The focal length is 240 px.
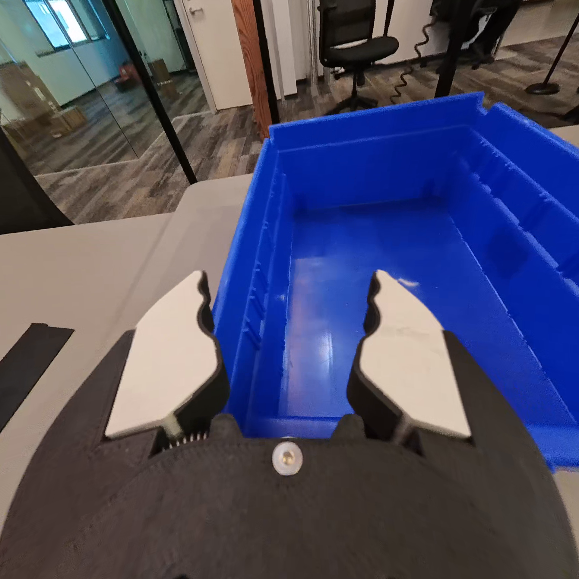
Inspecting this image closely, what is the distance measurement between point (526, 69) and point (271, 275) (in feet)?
14.089

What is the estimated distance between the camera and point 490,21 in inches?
108.61

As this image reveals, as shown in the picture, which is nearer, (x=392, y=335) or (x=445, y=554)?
(x=445, y=554)

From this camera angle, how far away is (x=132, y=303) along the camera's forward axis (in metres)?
0.273

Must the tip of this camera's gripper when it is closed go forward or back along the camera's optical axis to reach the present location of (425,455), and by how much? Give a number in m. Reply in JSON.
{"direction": "back", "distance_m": 0.090}

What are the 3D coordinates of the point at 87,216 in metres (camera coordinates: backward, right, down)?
(-1.955, -1.630, -0.586)

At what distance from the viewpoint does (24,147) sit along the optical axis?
3.463 meters

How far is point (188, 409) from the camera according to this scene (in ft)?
0.207

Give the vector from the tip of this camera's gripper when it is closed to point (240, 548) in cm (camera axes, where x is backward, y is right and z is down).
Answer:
(10.4, -0.8, 5.2)

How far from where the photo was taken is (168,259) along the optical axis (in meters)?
0.311

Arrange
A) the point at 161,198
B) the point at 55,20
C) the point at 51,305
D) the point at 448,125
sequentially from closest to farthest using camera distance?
the point at 448,125 → the point at 51,305 → the point at 161,198 → the point at 55,20

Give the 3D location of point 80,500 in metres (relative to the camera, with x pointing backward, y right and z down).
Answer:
(-0.046, -0.040, 0.040)

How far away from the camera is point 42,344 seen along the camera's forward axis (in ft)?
1.018

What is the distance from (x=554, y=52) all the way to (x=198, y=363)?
504.2 centimetres

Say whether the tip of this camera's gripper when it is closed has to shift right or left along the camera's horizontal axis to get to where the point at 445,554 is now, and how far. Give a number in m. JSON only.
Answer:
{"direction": "right", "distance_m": 0.024}

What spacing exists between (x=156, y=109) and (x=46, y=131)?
424.4 centimetres

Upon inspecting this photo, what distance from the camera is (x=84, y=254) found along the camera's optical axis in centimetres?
42.3

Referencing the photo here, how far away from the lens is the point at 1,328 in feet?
1.108

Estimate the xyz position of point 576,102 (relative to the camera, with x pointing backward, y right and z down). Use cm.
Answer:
(-199.5, 235.4, -153.9)

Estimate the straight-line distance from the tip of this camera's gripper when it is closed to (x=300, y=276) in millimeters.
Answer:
114

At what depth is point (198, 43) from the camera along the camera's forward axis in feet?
9.394

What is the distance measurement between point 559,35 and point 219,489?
5.866 meters

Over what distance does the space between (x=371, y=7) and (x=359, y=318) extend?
2.941 metres

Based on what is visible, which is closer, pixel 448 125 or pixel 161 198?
pixel 448 125

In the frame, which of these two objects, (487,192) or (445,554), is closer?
(445,554)

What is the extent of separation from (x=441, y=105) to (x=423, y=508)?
0.309 m

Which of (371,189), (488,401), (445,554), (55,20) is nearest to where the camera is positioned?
(445,554)
